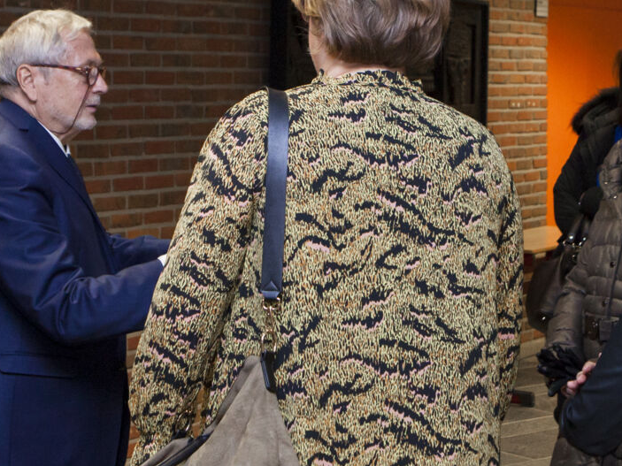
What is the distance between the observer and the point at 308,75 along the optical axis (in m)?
7.35

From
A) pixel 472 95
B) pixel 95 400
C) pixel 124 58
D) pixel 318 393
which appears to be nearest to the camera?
pixel 318 393

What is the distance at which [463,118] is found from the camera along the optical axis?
86.2 inches

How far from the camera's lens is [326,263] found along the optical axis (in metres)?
2.04

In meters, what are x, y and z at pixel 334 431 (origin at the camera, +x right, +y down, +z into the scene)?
(0.04, 0.28, 2.04)

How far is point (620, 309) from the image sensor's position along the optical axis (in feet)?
10.3

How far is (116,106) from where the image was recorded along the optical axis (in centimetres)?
626

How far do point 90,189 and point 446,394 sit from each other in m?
4.18

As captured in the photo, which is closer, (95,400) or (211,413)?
(211,413)

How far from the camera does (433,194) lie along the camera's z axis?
210 cm

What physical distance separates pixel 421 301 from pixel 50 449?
1.20 metres

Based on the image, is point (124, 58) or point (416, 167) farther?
point (124, 58)

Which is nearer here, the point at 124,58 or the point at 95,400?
the point at 95,400

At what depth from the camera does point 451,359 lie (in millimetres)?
2094

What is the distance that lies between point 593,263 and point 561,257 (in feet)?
2.27

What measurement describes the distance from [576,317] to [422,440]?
1303 millimetres

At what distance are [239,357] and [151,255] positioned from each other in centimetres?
151

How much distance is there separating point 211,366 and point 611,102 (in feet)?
12.1

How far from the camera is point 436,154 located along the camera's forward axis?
83.0 inches

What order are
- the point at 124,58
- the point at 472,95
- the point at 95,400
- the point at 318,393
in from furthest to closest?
the point at 472,95
the point at 124,58
the point at 95,400
the point at 318,393

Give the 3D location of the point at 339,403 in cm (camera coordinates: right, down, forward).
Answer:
(4, 24, 204)

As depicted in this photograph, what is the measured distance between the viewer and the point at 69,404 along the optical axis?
304 centimetres

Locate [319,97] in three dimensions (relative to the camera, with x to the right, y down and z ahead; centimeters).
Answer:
(1, -20, 208)
